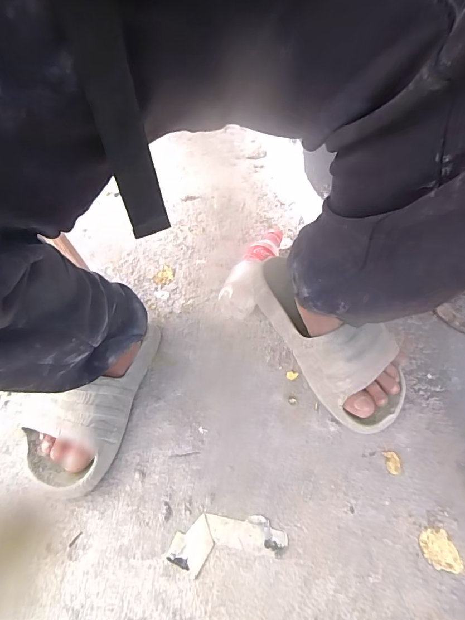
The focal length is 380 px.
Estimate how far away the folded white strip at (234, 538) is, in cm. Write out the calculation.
Edges: (168, 562), (284, 531)
Real size ≈ 11.4 cm
Size in the image = √((284 − 168)² + (562 − 531)²) = 120 px
Distance from the camera = focal length × real size ÷ size in the image = 380 × 11.4 ÷ 120 = 36.1 cm
